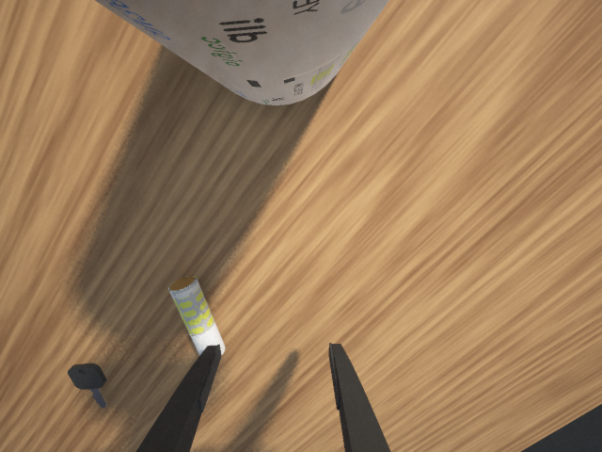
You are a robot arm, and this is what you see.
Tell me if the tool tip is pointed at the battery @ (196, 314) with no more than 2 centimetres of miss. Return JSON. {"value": false}
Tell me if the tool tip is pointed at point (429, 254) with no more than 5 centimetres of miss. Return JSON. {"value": false}
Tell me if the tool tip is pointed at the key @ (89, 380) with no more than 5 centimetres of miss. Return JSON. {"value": false}
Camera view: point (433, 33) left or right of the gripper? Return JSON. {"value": "right"}
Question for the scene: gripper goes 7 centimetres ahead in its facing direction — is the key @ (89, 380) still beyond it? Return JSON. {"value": false}
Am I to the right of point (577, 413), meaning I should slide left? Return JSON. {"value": false}
